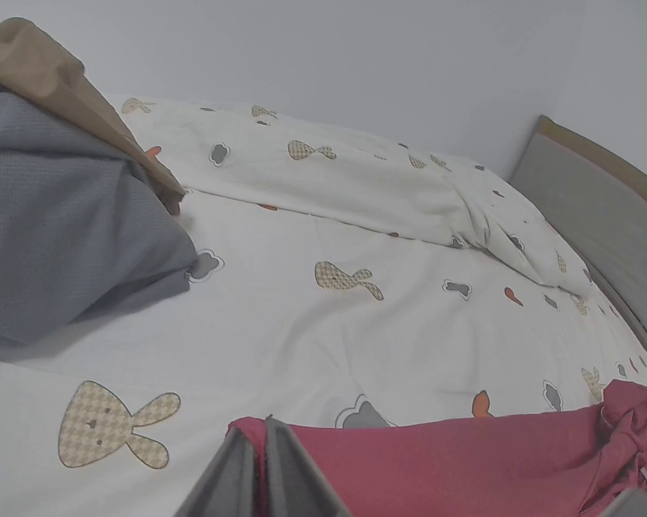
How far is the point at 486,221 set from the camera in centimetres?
49.6

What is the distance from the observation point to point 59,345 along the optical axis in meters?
0.137

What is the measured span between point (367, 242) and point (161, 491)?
0.378 metres

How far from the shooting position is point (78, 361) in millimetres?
136

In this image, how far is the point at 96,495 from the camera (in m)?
0.080

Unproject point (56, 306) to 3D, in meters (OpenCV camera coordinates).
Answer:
(-0.181, 0.030, 0.126)

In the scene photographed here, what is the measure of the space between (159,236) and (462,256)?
47.9cm

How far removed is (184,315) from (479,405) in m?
0.285

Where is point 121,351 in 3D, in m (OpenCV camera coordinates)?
(-0.148, 0.069, 0.158)

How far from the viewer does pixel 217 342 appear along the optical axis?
196mm

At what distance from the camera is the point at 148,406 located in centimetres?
13.6

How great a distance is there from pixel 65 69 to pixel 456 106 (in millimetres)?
1138

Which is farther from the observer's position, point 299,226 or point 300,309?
point 299,226

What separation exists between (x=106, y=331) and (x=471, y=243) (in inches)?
23.06

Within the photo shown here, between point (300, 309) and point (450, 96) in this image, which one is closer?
point (300, 309)

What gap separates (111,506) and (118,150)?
25.2 cm

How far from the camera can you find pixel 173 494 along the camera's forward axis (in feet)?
0.331

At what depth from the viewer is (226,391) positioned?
16.6 cm

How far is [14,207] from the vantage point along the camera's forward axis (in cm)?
9.2

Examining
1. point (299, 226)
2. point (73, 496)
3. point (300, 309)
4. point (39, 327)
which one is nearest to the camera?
point (73, 496)

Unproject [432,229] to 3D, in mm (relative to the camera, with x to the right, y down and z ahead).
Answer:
(193, -52, 480)

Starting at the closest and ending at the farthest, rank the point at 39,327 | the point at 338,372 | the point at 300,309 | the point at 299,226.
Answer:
the point at 39,327, the point at 338,372, the point at 300,309, the point at 299,226

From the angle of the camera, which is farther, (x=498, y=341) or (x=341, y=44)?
(x=341, y=44)
